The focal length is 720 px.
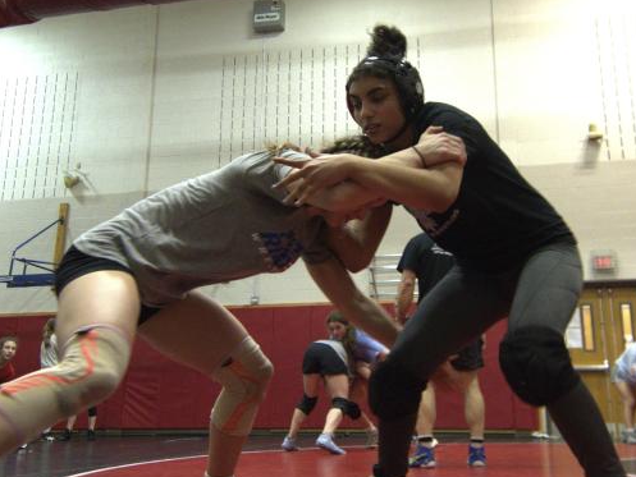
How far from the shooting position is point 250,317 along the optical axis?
34.5 feet

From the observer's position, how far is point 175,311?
2185mm

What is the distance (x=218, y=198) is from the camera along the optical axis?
2006 millimetres

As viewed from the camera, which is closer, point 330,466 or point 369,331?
point 369,331

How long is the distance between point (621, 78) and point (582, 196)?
187 cm

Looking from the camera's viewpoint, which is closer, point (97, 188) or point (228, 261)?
point (228, 261)

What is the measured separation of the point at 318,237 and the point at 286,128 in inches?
375

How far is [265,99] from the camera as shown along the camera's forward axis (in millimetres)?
11760

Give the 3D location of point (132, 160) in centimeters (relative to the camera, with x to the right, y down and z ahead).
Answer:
(-314, -131, 1191)

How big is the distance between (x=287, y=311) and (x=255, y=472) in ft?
20.4

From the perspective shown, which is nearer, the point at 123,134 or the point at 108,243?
the point at 108,243

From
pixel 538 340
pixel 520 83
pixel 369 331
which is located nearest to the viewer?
pixel 538 340

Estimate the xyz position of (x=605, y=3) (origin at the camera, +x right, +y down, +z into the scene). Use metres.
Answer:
(4.31, -3.54, 11.29)

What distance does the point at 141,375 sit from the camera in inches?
415

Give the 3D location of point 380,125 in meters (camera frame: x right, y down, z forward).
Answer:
(0.19, -0.34, 2.23)

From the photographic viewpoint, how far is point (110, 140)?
12078mm

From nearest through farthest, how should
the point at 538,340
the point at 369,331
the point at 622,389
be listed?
1. the point at 538,340
2. the point at 369,331
3. the point at 622,389

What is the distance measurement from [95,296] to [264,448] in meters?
5.44

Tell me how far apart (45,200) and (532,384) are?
11.3m

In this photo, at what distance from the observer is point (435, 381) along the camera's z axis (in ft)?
8.50

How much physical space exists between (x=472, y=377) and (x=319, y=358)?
1321 mm

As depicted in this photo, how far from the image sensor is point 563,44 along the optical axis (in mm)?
11223

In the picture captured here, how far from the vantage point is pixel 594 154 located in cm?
1063
